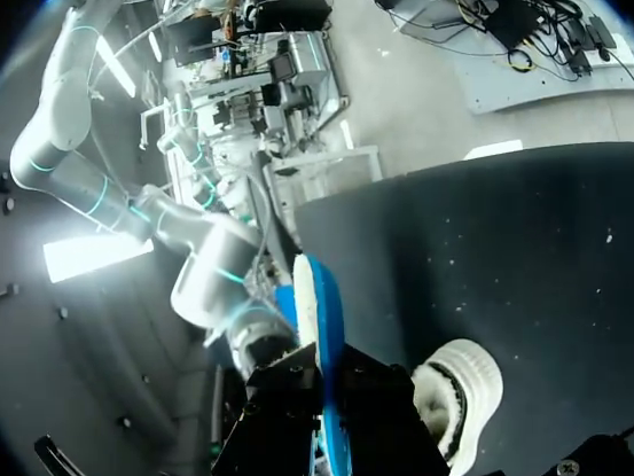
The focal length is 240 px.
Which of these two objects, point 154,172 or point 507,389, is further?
point 154,172

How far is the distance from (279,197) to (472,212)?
118.0 cm

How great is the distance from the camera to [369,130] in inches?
56.05

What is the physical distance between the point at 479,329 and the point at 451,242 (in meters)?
0.075

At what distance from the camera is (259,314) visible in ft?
1.146

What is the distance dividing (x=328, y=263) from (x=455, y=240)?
0.355 m

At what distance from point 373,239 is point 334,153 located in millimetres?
1204

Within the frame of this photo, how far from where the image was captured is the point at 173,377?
3120 millimetres

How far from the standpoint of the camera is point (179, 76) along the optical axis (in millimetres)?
3625

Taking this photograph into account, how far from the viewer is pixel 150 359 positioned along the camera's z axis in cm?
272.0

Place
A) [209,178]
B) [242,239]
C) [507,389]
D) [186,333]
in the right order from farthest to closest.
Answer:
1. [186,333]
2. [209,178]
3. [242,239]
4. [507,389]

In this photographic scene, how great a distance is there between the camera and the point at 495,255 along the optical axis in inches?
5.06

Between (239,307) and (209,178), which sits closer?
(239,307)

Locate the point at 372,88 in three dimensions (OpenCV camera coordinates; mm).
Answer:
(317, -913, 1244)

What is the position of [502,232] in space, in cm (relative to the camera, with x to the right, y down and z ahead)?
(11.6, -0.6, 12.0)

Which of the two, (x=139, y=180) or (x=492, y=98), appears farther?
(x=139, y=180)

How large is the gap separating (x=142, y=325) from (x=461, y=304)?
417.0cm

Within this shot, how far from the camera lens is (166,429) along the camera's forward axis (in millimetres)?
2103

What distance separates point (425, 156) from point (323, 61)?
1107mm

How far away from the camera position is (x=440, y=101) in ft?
2.742

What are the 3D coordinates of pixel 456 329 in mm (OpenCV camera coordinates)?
(124, 79, 178)

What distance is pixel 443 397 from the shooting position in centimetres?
13.7

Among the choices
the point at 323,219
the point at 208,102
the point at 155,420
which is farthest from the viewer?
the point at 155,420
